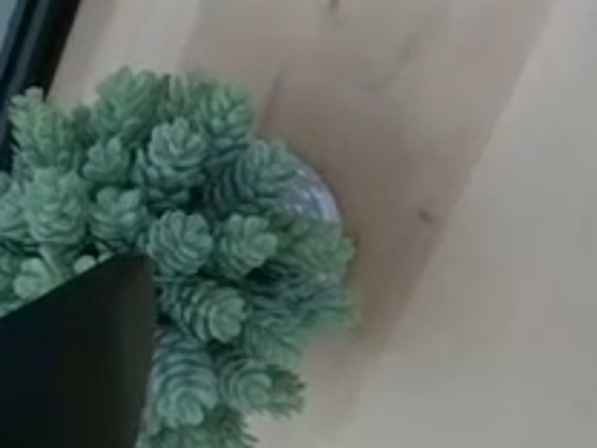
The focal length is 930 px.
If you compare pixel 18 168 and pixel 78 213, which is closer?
pixel 78 213

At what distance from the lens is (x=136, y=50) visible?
42.6 centimetres

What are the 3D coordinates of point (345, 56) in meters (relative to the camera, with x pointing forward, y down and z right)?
(0.375, -0.069, 0.020)

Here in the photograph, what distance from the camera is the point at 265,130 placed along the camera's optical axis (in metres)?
0.398

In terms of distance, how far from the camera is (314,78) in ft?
1.256

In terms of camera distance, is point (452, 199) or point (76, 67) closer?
point (452, 199)

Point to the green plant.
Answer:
[147, 248]

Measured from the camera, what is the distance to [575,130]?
0.333 m

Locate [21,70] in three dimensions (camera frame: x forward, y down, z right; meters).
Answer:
(0.440, -0.073, -0.130)

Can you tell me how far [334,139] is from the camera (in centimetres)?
38.2

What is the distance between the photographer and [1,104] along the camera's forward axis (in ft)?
1.479

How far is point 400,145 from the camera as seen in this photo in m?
0.368

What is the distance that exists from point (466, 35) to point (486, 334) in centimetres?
11.5

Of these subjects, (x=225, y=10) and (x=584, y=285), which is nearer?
(x=584, y=285)

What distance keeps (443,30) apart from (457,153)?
4.8 centimetres

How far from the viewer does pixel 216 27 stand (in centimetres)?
40.3

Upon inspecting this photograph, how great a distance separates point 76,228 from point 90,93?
172mm

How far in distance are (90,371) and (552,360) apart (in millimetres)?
288
